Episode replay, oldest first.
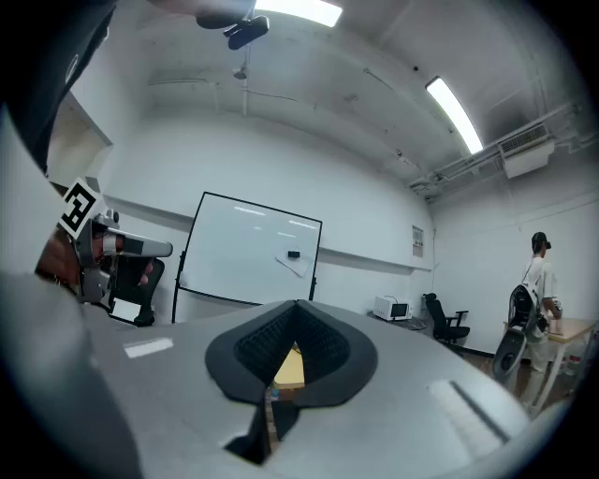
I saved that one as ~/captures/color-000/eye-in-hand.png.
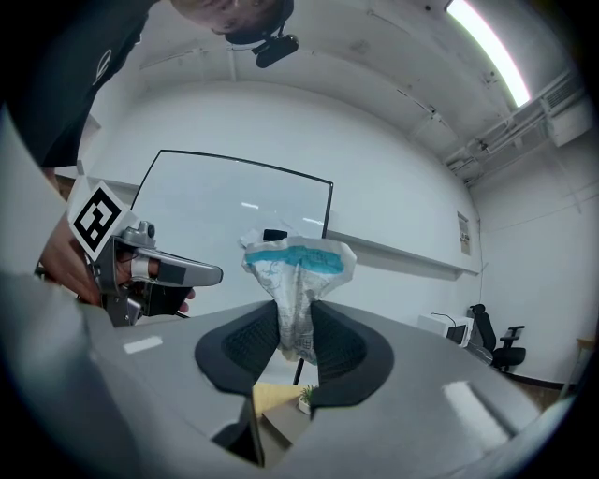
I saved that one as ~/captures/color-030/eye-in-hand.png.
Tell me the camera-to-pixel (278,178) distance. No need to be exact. 73 centimetres, roughly.
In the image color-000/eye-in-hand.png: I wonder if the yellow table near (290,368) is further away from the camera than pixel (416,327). No.
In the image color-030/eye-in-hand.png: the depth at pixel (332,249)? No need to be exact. Around 11 centimetres.
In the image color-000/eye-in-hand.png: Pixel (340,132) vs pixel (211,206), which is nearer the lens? Pixel (211,206) is nearer the lens.
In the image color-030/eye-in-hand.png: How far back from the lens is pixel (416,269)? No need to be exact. The camera is 116 centimetres from pixel (416,269).
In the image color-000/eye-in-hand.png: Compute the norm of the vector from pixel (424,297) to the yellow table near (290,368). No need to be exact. 299 centimetres or so.
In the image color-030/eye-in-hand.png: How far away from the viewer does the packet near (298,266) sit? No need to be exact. The depth is 10 centimetres.
